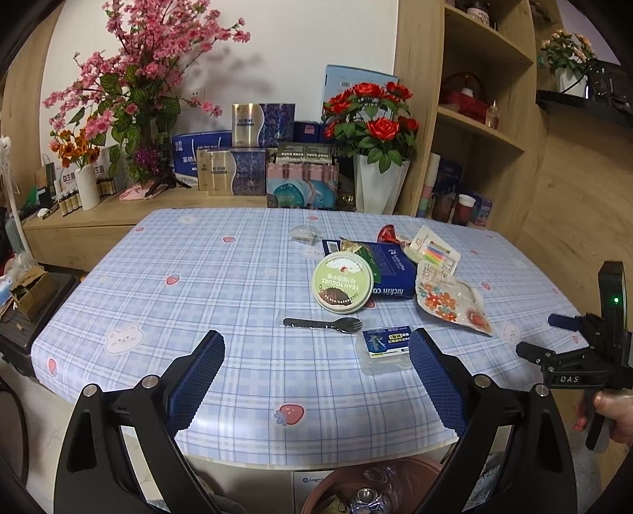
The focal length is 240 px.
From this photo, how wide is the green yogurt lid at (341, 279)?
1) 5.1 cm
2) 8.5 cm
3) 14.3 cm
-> 2
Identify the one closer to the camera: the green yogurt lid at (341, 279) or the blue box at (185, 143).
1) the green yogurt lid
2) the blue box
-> 1
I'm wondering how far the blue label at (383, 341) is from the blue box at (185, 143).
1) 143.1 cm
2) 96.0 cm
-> 2
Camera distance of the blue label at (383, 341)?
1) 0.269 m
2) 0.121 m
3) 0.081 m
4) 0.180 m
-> 1
